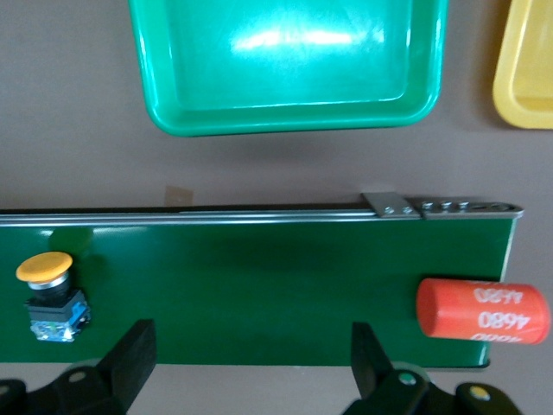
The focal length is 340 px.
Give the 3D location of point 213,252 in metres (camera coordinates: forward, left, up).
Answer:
(0.287, 0.056, -0.038)

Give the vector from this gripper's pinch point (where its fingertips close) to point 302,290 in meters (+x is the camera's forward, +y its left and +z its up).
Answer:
(0.131, -0.032, -0.012)

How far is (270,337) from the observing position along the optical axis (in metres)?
0.313

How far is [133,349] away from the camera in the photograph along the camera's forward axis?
12.7cm

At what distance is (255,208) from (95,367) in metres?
0.244

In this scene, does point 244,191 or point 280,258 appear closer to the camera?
point 280,258

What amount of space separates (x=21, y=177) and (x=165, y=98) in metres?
0.189

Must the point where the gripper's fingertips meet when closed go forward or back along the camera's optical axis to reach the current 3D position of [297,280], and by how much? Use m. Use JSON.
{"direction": "forward", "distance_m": 0.128}

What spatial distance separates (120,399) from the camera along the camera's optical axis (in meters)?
0.115

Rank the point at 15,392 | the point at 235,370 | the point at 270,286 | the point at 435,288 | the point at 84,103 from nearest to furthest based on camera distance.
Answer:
the point at 15,392 < the point at 435,288 < the point at 270,286 < the point at 84,103 < the point at 235,370

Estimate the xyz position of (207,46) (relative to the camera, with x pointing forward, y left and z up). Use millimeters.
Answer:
(298, 64, 146)

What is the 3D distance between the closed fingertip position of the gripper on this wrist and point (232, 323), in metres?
0.157

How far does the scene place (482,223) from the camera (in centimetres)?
26.8

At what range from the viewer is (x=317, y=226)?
0.899 feet

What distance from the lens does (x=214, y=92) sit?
0.311 meters

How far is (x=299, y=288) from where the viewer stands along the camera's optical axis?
29.4 cm

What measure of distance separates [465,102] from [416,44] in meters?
0.071

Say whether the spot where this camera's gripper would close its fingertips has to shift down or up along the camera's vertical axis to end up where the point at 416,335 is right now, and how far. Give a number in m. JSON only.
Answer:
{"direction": "down", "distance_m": 0.056}

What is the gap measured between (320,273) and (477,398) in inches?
7.73

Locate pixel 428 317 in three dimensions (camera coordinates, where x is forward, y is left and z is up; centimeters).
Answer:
(27.1, -12.2, -8.9)

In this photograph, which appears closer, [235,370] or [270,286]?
[270,286]

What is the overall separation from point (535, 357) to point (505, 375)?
0.132ft

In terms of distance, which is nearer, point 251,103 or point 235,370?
point 251,103

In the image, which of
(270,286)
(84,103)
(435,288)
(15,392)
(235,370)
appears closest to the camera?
(15,392)

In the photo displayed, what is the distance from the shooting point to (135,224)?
284 mm

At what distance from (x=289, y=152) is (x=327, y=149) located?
3.8 cm

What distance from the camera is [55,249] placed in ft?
0.966
